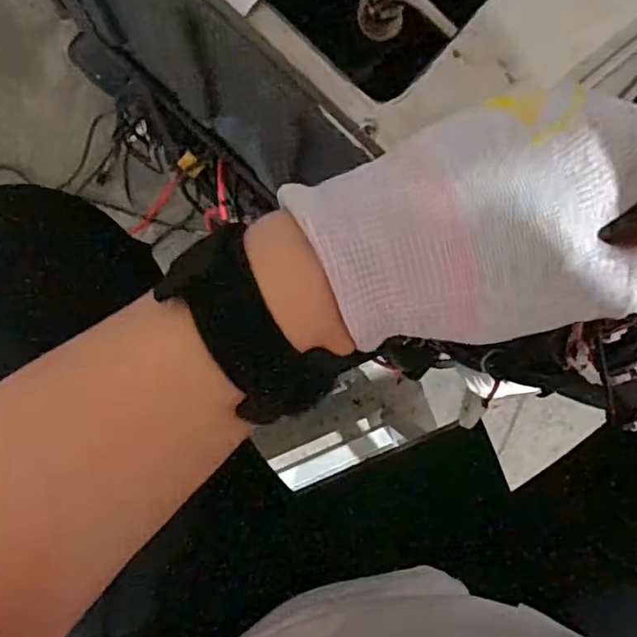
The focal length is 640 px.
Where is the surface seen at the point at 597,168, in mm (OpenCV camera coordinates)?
(75, -39, 173)

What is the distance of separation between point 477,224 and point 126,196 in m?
0.760

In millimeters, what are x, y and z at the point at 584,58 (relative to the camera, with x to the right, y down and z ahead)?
(121, -116, 298)

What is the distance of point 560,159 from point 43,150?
842 millimetres

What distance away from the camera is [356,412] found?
88.4 centimetres

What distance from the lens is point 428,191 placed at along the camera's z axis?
0.570 ft

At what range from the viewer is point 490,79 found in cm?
29.2

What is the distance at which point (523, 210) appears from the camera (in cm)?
17.1

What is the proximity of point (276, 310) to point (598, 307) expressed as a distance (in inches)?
3.90

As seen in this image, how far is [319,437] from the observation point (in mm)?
877

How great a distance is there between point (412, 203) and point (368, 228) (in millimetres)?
13

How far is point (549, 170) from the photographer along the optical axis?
0.562 ft

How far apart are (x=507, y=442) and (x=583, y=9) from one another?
699 millimetres

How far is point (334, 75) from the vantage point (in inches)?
11.25

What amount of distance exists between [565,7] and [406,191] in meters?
0.184

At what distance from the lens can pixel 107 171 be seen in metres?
0.847

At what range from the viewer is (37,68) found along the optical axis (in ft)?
2.835

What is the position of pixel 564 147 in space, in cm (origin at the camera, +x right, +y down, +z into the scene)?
(6.5, -4.4, 17.2)
